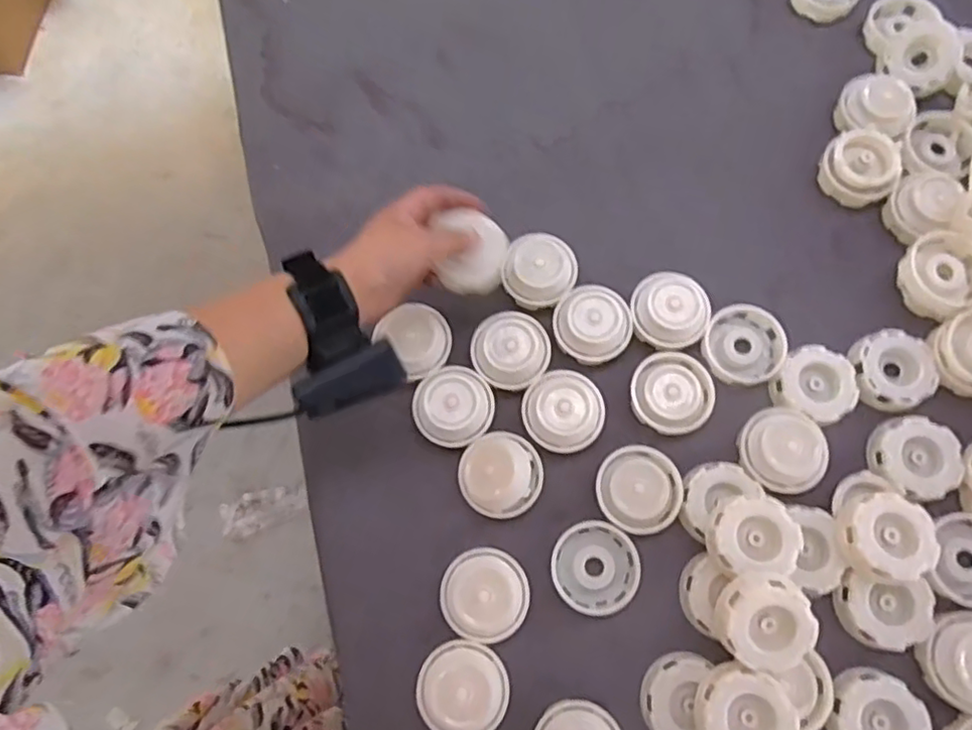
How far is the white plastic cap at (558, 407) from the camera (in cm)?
52.8
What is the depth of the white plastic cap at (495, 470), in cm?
50.7
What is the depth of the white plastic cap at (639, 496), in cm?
51.3
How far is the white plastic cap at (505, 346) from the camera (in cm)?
54.1
